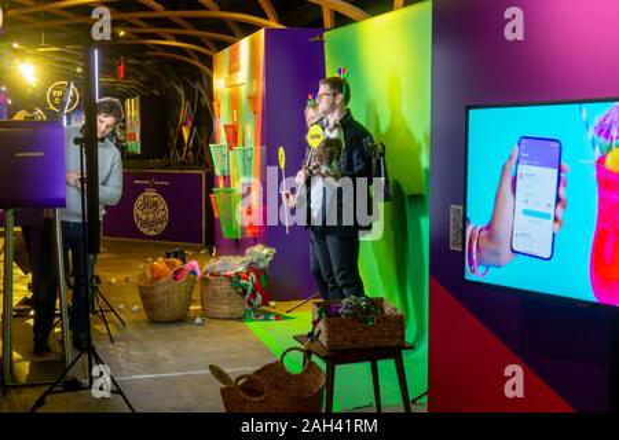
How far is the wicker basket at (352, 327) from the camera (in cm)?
332.8
